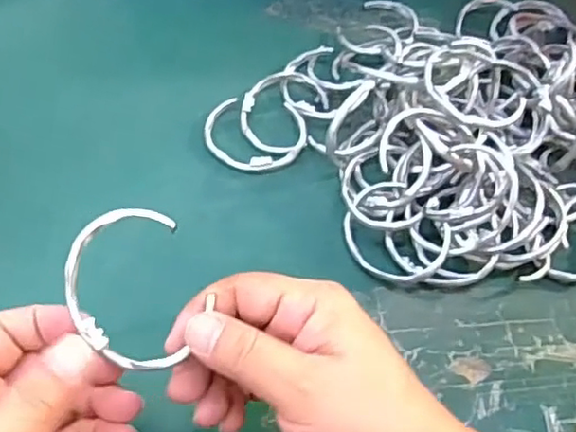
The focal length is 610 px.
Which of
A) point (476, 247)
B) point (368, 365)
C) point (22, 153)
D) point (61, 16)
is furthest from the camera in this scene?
point (61, 16)

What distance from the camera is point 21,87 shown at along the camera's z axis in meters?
0.408

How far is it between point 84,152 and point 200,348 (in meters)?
0.210

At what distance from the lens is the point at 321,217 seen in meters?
0.382

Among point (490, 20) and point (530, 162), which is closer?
point (530, 162)

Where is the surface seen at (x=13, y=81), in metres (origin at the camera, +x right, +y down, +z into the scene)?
(-0.185, -0.090, 0.408)

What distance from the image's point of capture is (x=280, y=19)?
47.6cm

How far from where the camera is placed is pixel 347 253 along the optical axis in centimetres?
36.9

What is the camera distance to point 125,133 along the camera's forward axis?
0.405 m

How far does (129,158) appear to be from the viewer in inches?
15.62

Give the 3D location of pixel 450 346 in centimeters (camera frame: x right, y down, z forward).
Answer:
(9.2, 7.5, 34.6)

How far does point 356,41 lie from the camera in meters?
0.456

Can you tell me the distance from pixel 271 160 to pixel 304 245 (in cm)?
6.2

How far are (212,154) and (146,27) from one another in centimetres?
12.7

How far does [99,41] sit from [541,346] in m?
0.358

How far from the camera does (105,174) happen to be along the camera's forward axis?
0.388 metres

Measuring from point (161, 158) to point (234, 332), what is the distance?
19.6cm

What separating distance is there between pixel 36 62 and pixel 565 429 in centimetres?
40.3

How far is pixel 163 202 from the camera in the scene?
14.96 inches

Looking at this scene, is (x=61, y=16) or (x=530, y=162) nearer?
(x=530, y=162)

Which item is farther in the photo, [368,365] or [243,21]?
[243,21]

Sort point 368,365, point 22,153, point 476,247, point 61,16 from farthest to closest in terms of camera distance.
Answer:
point 61,16
point 22,153
point 476,247
point 368,365

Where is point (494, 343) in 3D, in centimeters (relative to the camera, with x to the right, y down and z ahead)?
(11.7, 7.3, 34.7)
